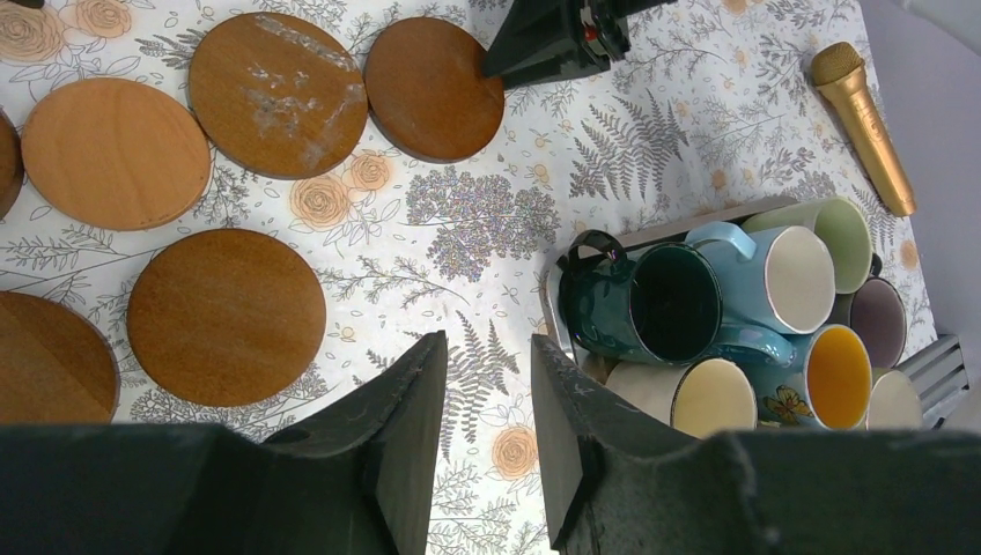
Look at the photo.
**How far into the scene is the light blue cup seen at (764, 272), counting from the camera? Use cm. No need to be exact.**
About 36 cm

**What's the lateral misalignment of the light blue cup seen at (764, 272) relative to the jaws? Use cm. No need to be exact.**
Right: 20 cm

